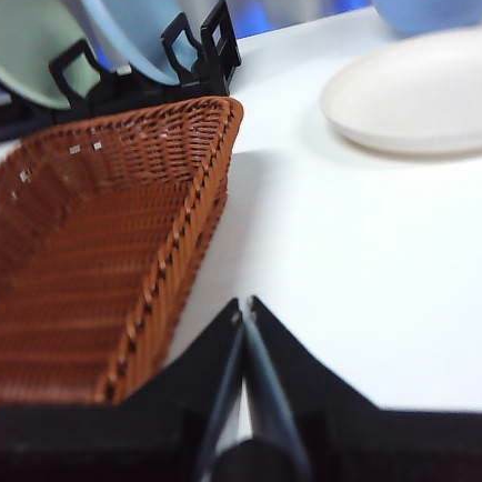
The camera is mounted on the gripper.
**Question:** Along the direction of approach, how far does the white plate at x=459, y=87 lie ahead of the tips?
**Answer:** about 34.0 centimetres

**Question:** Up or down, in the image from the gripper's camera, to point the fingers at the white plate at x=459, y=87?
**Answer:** up

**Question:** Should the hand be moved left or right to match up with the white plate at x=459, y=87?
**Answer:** right

